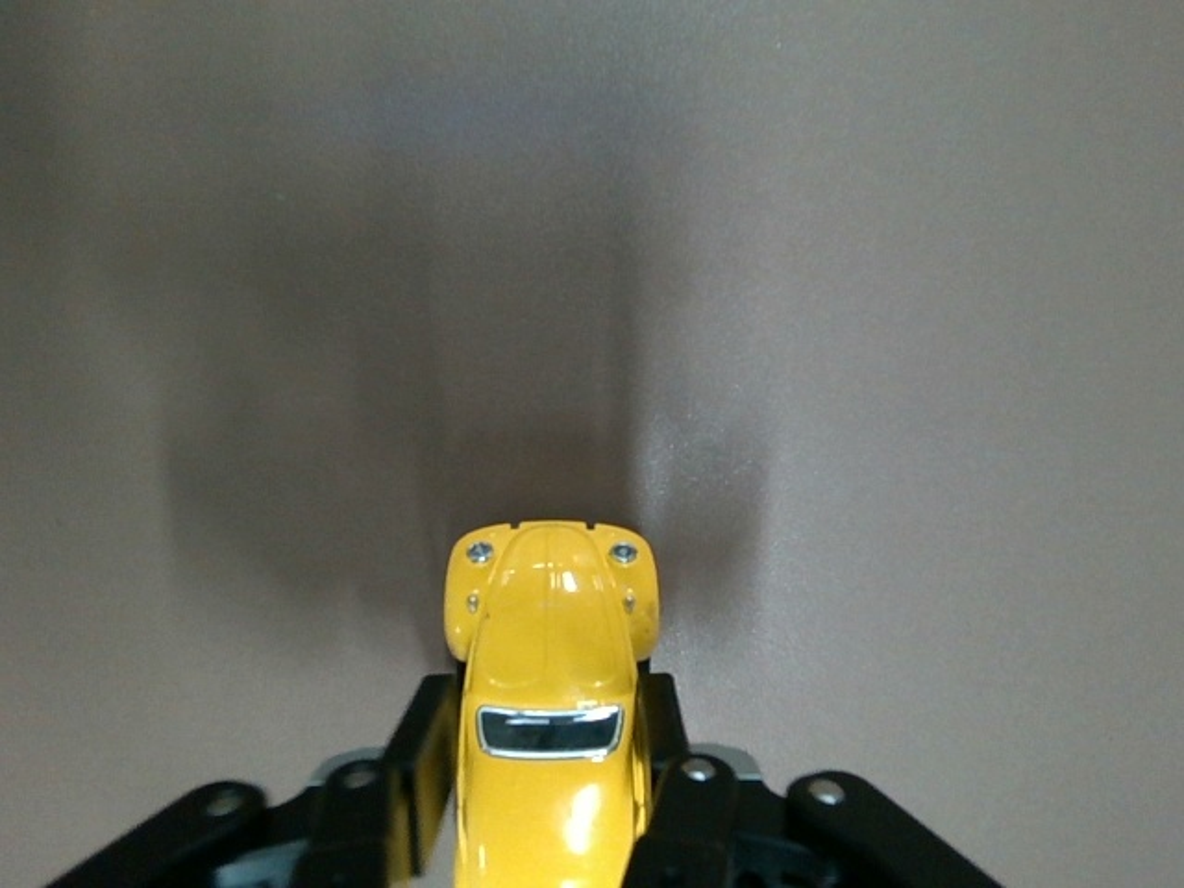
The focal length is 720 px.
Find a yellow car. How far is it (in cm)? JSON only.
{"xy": [548, 600], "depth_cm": 14.1}
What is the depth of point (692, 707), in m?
0.173
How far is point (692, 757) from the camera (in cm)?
11.9
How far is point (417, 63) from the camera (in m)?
0.152
